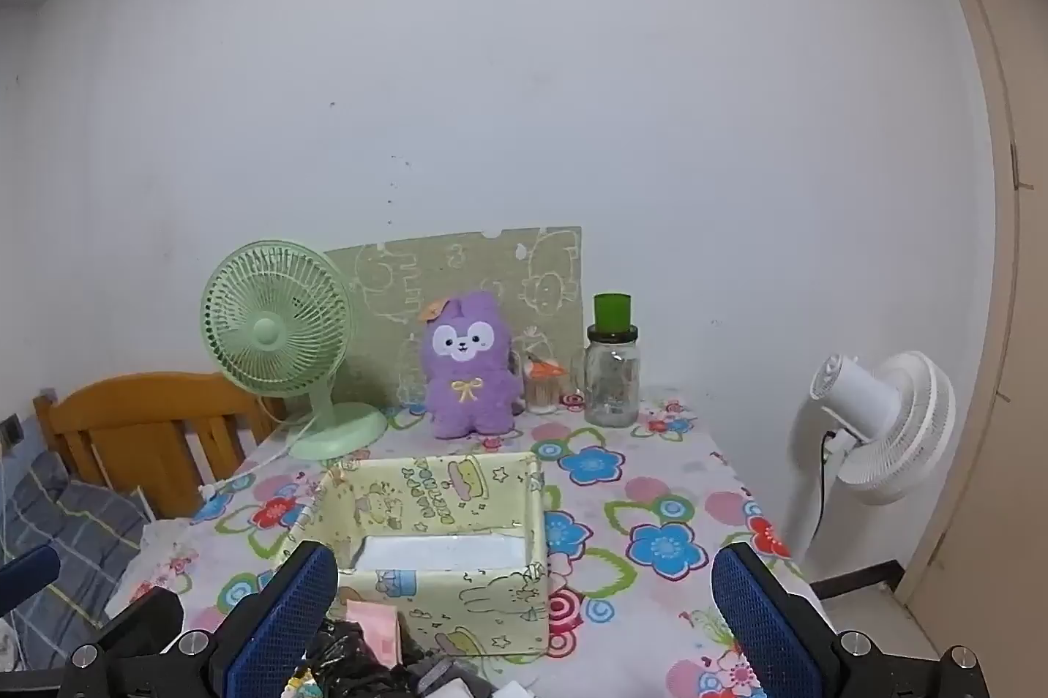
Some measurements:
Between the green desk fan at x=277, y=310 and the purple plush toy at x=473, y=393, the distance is 288 millimeters.
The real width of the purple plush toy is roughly 125 millimeters.
